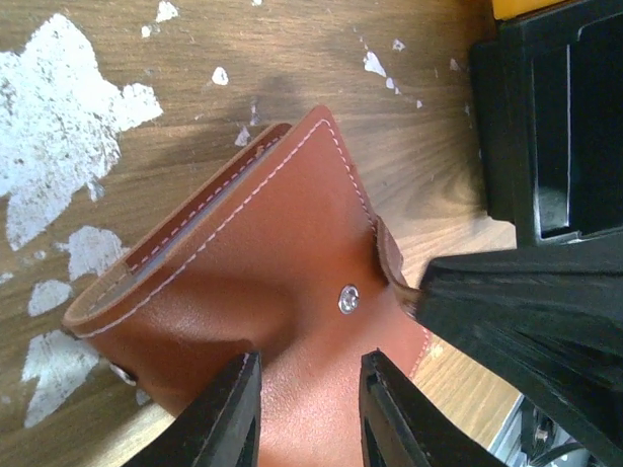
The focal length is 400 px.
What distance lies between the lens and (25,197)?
0.237 feet

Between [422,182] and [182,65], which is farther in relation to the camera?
[422,182]

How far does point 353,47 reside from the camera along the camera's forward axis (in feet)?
0.443

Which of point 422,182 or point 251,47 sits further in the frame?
point 422,182

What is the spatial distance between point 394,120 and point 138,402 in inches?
5.11

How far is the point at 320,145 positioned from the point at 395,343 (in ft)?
0.247

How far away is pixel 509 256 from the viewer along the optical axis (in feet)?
0.314

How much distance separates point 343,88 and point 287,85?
0.026m

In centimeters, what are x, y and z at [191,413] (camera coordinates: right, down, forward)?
(-2.0, 3.0, 6.5)

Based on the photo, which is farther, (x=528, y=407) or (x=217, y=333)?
(x=528, y=407)

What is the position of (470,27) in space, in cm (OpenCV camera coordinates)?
(8.0, -10.3, 19.9)

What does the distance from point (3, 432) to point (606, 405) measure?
140mm

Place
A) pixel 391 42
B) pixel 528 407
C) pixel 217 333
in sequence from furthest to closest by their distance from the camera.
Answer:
pixel 528 407, pixel 391 42, pixel 217 333

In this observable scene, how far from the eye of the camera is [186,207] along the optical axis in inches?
3.51

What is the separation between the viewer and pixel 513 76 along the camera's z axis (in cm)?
16.8

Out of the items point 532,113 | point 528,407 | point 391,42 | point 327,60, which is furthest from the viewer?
point 528,407

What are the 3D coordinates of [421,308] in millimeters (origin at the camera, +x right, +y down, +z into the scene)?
(28, 19, 102)

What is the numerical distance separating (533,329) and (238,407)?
6.6 centimetres

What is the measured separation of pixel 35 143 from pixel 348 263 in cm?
8.0

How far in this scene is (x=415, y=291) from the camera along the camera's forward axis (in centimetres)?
10.3

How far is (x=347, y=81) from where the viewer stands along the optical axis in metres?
0.135

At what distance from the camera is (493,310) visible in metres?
0.091

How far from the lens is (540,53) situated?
16.0 cm
